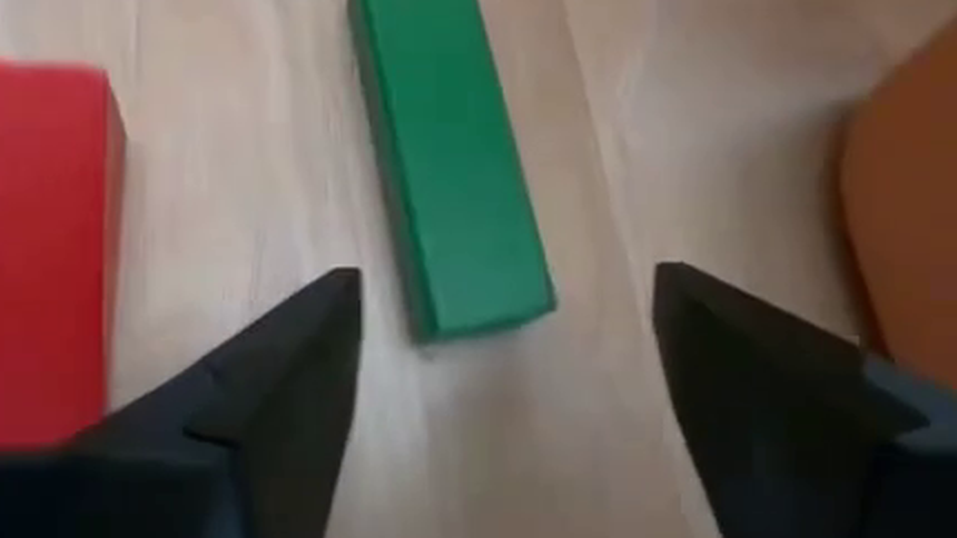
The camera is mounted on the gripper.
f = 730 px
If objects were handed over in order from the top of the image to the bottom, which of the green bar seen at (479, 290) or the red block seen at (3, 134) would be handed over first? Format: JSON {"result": "the red block"}
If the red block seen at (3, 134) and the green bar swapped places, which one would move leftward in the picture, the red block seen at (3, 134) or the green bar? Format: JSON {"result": "the green bar"}
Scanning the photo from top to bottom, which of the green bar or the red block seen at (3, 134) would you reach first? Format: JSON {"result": "the red block"}
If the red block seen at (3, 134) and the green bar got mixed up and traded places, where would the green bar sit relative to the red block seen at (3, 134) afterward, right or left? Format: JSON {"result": "left"}
